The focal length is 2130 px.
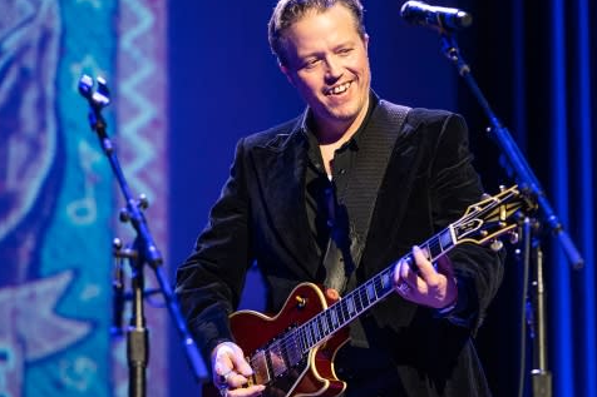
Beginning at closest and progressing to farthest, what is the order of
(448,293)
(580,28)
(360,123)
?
(448,293)
(360,123)
(580,28)

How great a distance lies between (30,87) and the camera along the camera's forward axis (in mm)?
8904

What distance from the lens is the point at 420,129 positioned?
18.8ft

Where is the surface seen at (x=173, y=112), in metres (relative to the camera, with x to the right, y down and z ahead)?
(-0.54, -0.37, 9.21)

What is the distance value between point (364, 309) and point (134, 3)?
4.15 metres

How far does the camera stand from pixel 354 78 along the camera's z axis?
19.0 ft

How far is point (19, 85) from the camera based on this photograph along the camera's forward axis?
29.2ft

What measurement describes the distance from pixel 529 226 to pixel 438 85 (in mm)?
4763

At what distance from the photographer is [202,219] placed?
9.23m

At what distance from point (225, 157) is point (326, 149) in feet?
10.8

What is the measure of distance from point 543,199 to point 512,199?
0.49 ft

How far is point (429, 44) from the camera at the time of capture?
949cm

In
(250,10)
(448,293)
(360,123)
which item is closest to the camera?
(448,293)

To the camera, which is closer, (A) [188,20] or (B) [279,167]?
(B) [279,167]

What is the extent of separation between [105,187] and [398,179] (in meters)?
3.49

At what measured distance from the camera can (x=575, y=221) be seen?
7.87 m

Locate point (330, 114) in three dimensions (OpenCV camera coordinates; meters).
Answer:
(0.09, -0.23, 5.84)

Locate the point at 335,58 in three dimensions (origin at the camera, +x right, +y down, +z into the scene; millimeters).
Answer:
(101, -382, 5783)

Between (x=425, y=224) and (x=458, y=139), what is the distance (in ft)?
0.94

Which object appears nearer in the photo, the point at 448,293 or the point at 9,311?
the point at 448,293

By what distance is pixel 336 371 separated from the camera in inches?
216

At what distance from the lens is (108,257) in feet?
29.2
